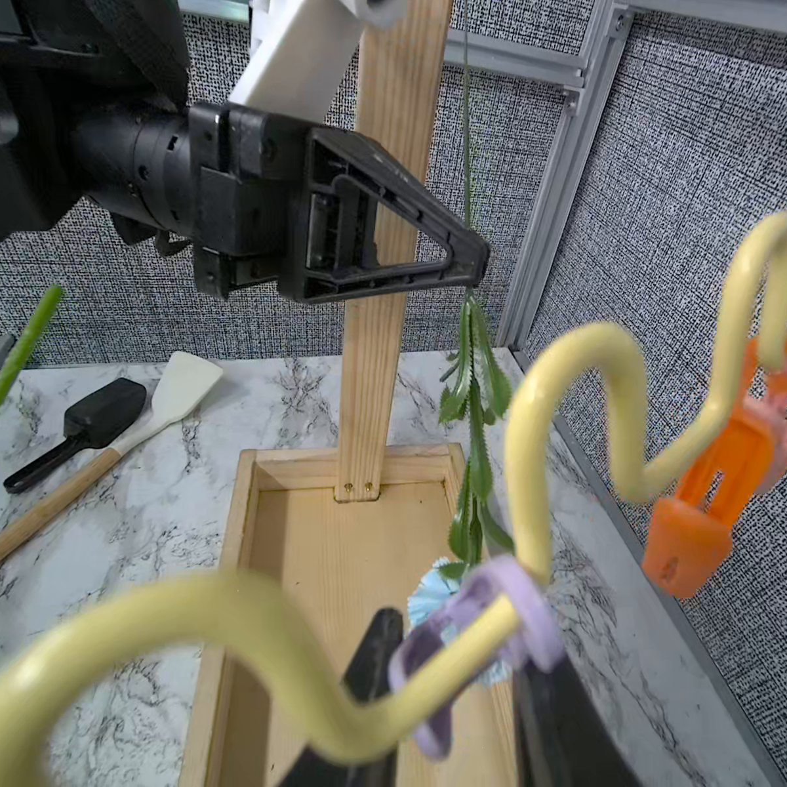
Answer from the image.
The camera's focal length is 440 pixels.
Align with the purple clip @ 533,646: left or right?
Right
